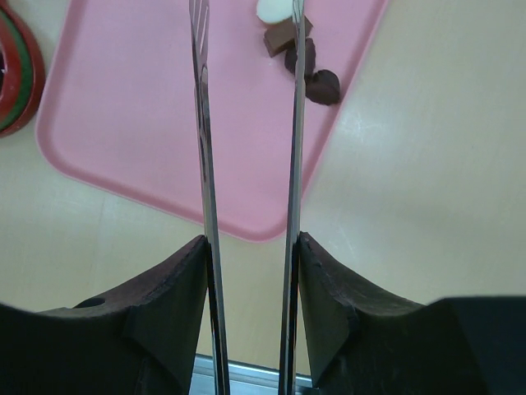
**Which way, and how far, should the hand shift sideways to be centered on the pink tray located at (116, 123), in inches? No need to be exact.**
5 inches to the left, approximately.

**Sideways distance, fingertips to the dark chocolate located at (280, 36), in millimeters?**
Just about 18 millimeters to the right.

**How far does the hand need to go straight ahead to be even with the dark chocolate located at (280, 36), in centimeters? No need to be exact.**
The dark chocolate located at (280, 36) is 17 centimeters ahead.

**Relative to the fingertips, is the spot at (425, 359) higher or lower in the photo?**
The spot at (425, 359) is lower in the photo.

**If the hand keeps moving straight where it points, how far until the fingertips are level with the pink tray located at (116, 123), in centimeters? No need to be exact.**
Approx. 14 centimeters.

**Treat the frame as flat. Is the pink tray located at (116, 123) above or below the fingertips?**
The pink tray located at (116, 123) appears above the fingertips in the frame.

